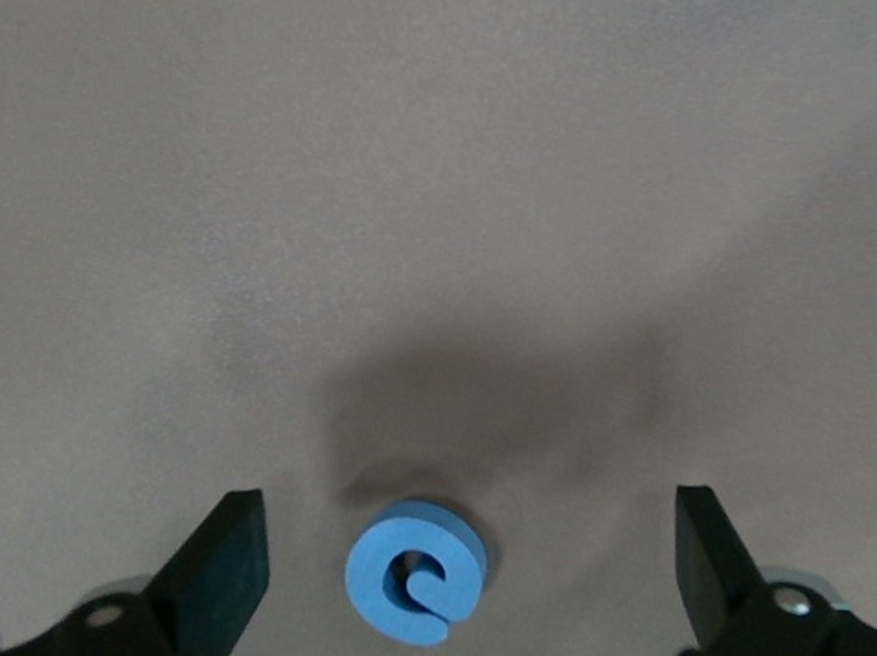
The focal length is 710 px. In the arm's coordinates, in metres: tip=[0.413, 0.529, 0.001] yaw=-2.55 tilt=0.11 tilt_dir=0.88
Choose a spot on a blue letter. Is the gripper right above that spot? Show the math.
Blue letter: at (416, 572)
Going straight down, the gripper lands at: (475, 487)
Offset right in the picture ≈ -0.013 m
Offset up in the picture ≈ -0.015 m
Picture right, in the arm's axes = (cos(yaw), sin(yaw)) = (cos(-2.55), sin(-2.55)) = (-0.830, -0.558)
Picture up, in the arm's axes = (-sin(yaw), cos(yaw)) = (0.558, -0.830)
Move = offset right × picture right + offset up × picture up = -0.013 × (-0.830, -0.558) + (-0.015) × (0.558, -0.830) = (0.002, 0.020) m
Goal = tip + move = (0.413, 0.529) + (0.002, 0.020) = (0.415, 0.549) m
Length of the move = √(0.002² + 0.020²) = 0.02010 m
Lined up (within 0.02 m)? 0.02010 ≥ 0.02, so no
